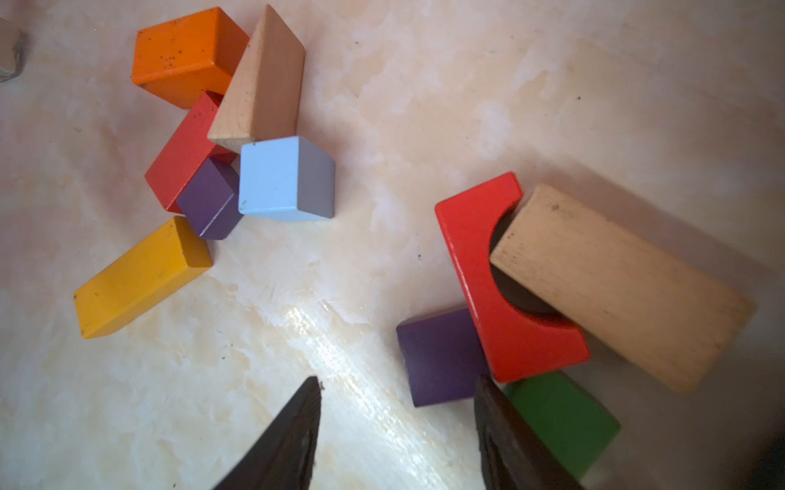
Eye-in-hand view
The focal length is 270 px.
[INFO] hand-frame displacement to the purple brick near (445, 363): right: 1.8 centimetres / up: 0.3 centimetres / forward: 0.9 centimetres
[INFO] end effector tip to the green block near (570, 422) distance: 5.8 centimetres
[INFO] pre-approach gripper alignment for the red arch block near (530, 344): right: 4.1 centimetres / up: 2.2 centimetres
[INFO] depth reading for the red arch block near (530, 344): 8.4 centimetres
